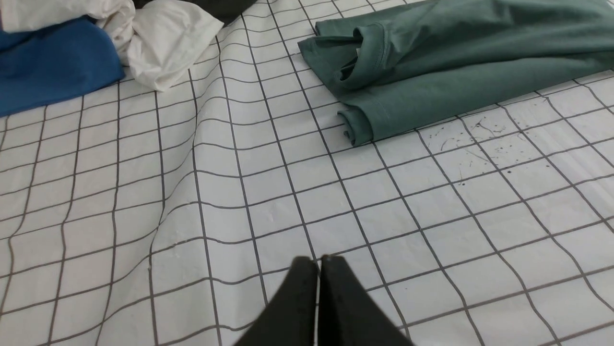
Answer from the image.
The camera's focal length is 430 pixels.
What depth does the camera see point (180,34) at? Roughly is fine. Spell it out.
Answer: Six hundred one millimetres
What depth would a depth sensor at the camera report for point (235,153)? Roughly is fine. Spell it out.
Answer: Four hundred sixty-seven millimetres
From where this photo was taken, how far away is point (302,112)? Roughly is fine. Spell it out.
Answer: Five hundred two millimetres
